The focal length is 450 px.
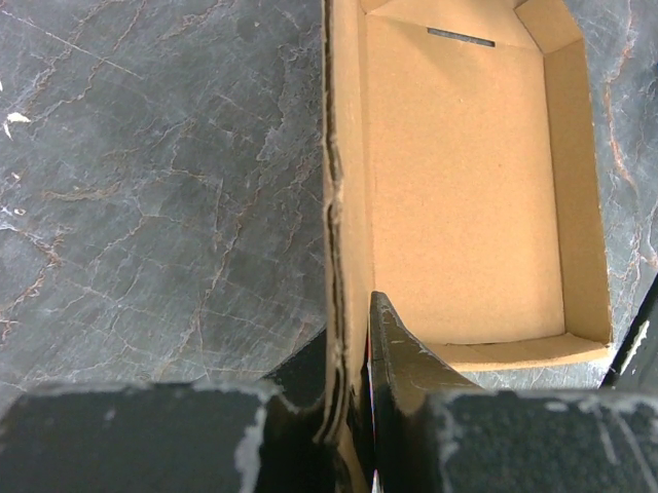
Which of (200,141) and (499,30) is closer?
(200,141)

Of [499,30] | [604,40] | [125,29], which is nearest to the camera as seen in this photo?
[125,29]

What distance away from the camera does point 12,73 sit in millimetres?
210

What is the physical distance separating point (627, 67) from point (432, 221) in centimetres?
22.2

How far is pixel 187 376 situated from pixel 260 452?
0.190 meters

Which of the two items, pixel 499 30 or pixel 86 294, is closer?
pixel 86 294

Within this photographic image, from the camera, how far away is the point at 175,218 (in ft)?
0.713

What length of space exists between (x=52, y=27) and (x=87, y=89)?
33 mm

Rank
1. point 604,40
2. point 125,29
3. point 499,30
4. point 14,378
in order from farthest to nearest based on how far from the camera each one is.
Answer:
point 604,40
point 499,30
point 125,29
point 14,378

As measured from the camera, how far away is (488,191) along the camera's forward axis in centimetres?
26.5

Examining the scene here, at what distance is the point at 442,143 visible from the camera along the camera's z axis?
0.861ft

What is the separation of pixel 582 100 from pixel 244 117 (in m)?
0.209

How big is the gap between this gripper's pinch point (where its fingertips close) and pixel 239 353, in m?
0.091

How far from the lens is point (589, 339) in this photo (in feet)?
0.826

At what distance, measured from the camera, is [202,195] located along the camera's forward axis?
22.2 centimetres

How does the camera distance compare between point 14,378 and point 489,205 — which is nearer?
point 14,378

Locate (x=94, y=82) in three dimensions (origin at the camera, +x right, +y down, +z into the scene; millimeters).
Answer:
(-109, -77, 218)

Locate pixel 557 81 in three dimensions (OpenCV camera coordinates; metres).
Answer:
(0.152, -0.110, 0.281)

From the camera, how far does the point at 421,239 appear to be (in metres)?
0.249

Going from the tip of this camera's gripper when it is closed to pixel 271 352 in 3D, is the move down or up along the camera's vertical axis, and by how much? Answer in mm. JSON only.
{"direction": "down", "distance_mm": 33}

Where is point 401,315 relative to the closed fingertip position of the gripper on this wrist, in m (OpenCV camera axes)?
(0.028, 0.019, 0.090)

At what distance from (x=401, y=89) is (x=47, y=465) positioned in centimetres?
26.1

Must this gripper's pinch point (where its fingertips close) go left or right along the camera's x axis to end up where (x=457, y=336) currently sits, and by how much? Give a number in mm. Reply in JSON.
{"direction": "right", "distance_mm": 61}

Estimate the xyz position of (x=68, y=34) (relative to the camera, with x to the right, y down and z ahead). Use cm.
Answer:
(-12.1, -9.9, 21.8)

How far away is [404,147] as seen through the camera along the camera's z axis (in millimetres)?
255

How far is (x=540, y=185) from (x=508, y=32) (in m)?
0.105

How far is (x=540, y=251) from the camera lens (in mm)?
268
